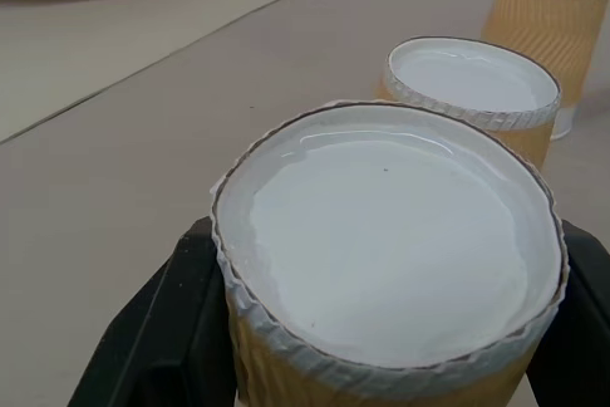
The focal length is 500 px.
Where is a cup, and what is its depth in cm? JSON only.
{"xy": [387, 303], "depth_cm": 6.6}
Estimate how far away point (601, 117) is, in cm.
29.8
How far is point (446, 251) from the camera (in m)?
0.073
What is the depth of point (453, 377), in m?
0.059
